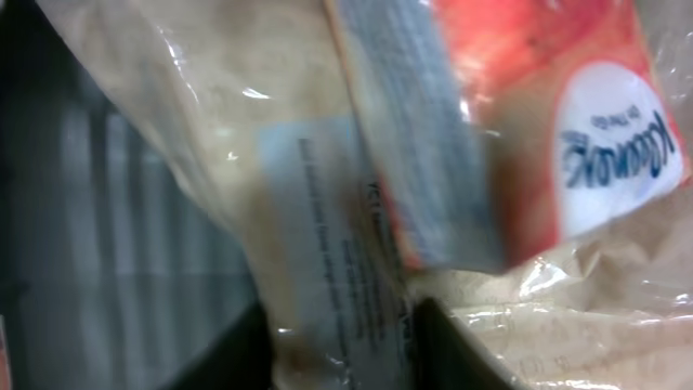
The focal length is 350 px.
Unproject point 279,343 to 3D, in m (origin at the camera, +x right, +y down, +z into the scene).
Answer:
(-0.016, 0.034, 0.081)

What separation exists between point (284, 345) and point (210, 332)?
53mm

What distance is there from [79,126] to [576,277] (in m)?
0.17

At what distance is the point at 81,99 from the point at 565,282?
17.1 centimetres

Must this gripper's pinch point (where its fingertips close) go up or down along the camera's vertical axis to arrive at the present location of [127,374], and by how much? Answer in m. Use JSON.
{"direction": "down", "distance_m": 0.030}

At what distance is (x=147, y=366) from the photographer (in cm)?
12.4

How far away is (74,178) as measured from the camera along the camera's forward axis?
0.11m

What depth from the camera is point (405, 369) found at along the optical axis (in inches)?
3.27

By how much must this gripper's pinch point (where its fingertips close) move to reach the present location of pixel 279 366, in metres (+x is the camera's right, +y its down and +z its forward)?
(-0.015, 0.007, -0.012)

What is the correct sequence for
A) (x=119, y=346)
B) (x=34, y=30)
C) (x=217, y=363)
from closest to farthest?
(x=217, y=363) → (x=34, y=30) → (x=119, y=346)

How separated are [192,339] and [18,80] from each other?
3.82 inches

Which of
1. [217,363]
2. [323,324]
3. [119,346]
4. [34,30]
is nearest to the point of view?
[217,363]

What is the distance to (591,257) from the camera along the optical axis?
0.388 ft

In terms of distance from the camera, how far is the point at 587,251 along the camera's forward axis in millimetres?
118

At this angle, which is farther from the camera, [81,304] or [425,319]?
[81,304]

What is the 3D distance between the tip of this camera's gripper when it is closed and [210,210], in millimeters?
57

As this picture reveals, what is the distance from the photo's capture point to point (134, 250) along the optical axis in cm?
12.0

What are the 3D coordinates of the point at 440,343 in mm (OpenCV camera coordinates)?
(18, 29, 68)

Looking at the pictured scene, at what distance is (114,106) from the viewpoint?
0.11 meters

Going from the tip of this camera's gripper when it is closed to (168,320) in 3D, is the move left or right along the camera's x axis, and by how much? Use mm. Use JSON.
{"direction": "left", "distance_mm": 62}

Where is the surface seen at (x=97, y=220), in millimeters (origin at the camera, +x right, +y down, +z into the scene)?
(-84, 8, 117)

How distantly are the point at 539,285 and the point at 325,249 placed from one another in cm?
8.0

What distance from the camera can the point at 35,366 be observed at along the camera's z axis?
0.366 ft

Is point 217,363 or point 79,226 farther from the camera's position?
point 79,226

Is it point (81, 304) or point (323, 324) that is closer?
point (323, 324)

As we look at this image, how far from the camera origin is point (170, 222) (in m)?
0.12

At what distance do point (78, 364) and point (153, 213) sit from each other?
59 millimetres
